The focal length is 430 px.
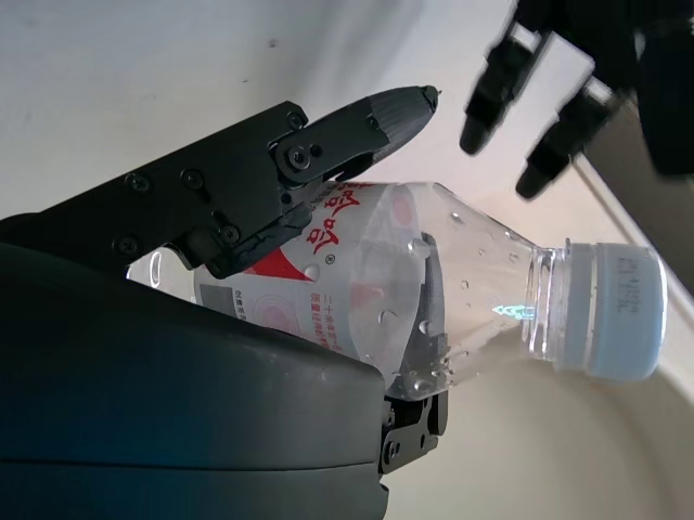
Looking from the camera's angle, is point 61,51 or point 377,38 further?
point 377,38

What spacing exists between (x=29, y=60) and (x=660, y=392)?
3.560 ft

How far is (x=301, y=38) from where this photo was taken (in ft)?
0.797

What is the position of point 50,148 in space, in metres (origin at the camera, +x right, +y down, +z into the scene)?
(-0.150, -0.055, 0.207)

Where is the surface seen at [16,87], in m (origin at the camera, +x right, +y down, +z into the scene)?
(-0.138, -0.071, 0.172)

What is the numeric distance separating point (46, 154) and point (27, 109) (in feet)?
0.098

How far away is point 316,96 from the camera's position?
0.303m

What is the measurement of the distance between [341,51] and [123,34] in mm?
136

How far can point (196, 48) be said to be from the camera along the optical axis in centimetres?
20.6

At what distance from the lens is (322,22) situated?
0.241 metres

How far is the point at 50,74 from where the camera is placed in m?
0.175

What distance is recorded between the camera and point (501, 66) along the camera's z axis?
0.866 feet

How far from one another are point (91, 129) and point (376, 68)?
197 millimetres

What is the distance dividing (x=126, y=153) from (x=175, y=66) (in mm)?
62

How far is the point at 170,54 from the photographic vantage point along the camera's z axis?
0.201 metres

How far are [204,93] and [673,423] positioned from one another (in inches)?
41.30

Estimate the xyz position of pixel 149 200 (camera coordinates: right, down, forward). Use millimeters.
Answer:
(-37, -11, 75)

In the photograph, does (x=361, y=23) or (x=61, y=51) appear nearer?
(x=61, y=51)

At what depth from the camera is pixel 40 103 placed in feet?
0.602

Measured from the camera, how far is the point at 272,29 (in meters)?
0.224
